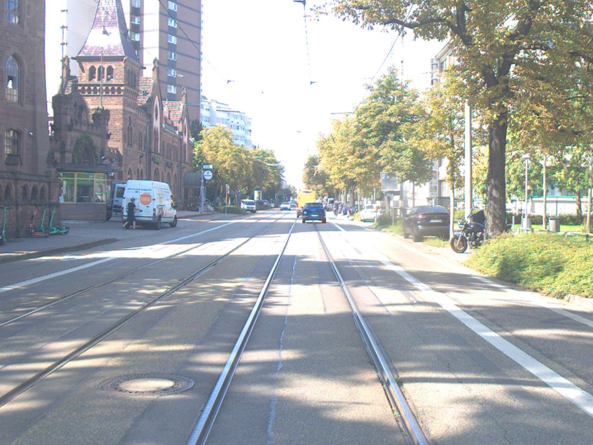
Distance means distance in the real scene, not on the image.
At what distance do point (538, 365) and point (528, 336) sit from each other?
1.75 metres

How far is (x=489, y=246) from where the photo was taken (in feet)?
65.1

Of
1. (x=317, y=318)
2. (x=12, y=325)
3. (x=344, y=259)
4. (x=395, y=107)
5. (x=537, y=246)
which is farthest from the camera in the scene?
(x=395, y=107)

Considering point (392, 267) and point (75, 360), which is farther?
point (392, 267)

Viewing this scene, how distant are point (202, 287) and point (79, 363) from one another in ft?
20.4

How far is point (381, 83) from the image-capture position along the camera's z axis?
50145mm

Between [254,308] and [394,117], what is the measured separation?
129 ft

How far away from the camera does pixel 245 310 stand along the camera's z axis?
10480 millimetres

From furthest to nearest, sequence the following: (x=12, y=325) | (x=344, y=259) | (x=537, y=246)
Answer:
1. (x=344, y=259)
2. (x=537, y=246)
3. (x=12, y=325)

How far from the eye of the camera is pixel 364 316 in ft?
33.1

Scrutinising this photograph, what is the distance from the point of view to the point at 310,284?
13.7 metres

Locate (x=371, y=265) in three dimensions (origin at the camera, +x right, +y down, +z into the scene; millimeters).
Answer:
(1810, 983, 18096)

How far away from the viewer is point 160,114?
238 ft

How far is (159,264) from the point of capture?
18.1m

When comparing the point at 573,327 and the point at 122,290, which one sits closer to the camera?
the point at 573,327

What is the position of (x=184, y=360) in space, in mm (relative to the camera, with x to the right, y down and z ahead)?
(-1044, 1222, 7074)

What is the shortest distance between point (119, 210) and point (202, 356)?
42.0m

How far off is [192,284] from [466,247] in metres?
13.2

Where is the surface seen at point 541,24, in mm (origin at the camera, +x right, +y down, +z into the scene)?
(7135, -5476, 21437)

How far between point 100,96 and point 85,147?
8.57 m

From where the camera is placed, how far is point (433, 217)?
32745 millimetres

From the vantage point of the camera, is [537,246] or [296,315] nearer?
[296,315]

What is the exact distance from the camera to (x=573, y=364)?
7.07 metres
